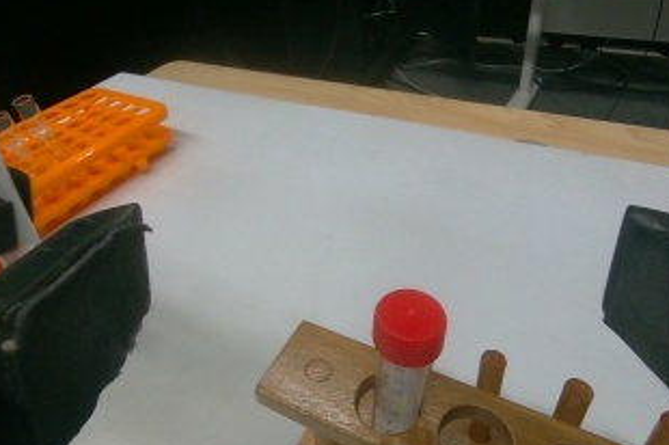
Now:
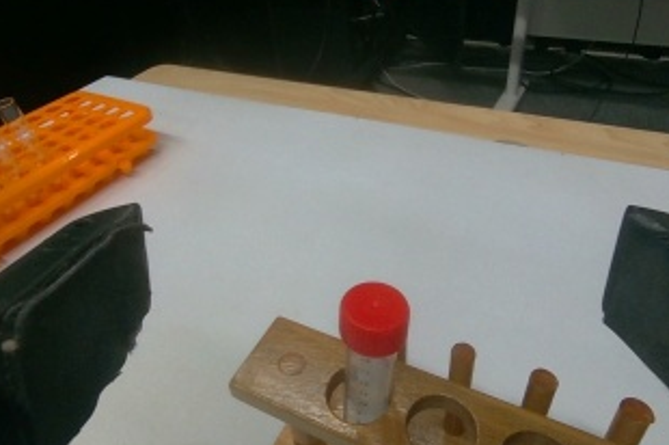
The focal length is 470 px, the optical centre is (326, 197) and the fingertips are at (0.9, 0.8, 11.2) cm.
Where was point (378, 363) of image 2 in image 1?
[412, 373]
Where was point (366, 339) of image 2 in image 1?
[402, 348]
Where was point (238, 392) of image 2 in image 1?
[264, 397]
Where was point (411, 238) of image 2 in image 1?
[431, 240]
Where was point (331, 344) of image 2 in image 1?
[358, 350]
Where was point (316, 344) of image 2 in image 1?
[343, 350]
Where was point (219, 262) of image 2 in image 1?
[234, 262]
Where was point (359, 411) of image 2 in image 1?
[389, 420]
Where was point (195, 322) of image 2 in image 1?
[211, 323]
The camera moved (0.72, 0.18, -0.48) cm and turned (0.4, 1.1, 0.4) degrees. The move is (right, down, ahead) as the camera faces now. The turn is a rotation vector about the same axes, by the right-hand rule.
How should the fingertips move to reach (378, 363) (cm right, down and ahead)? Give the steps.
Match in image 1: (412, 373)
Lens distortion: small
With the camera's turn undone = (412, 373) rotated by (-0.4, -1.1, -0.4) degrees = (404, 376)
Parallax in x = 404 - 378 = 26 px
Pixels from centre = 404 - 326 = 78 px
Depth = (focal length · move right - pixels from centre · move ahead) / parallax = (470 · 0.72 - 78 · (-0.48)) / 26 = (338.4 - (-37.44)) / 26 = 375.84 / 26 = 14.5 cm
Right of the camera = (x - centre x) · depth / focal length = (378 - 326) · 14.5 / 470 = 1.6 cm
Down from the camera = (y - centre y) · depth / focal length = (363 - 197) · 14.5 / 470 = 5.1 cm
From the fingertips = (right, down, depth) - fingertips = (1.6, 5.1, 14.5) - (0.9, 0.8, 11.2) = (0.7, 4.3, 3.3) cm
Between the fingers? no
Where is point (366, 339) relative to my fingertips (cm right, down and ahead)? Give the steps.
Match in image 1: (402, 348)
Lens distortion: small
With the camera's turn undone = (402, 348) rotated by (-0.4, -1.1, -0.4) degrees = (394, 351)
Parallax in x = 394 - 366 = 28 px
Pixels from centre = 394 - 326 = 68 px
Depth = (focal length · move right - pixels from centre · move ahead) / parallax = (470 · 0.72 - 68 · (-0.48)) / 28 = (338.4 - (-32.64)) / 28 = 371.04 / 28 = 13.3 cm
Right of the camera = (x - centre x) · depth / focal length = (366 - 326) · 13.3 / 470 = 1.1 cm
Down from the camera = (y - centre y) · depth / focal length = (339 - 197) · 13.3 / 470 = 4.0 cm
From the fingertips = (right, down, depth) - fingertips = (1.1, 4.0, 13.3) - (0.9, 0.8, 11.2) = (0.2, 3.2, 2.1) cm
Between the fingers? no
